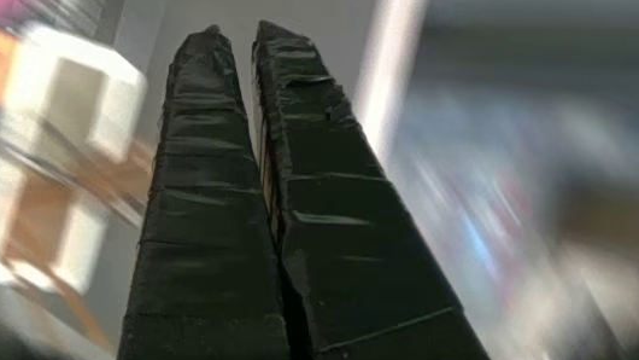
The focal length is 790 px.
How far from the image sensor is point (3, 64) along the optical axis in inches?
20.32

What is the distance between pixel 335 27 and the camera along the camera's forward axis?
0.469 m

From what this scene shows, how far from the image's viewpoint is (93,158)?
0.566 metres

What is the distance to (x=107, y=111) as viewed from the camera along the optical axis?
575 mm
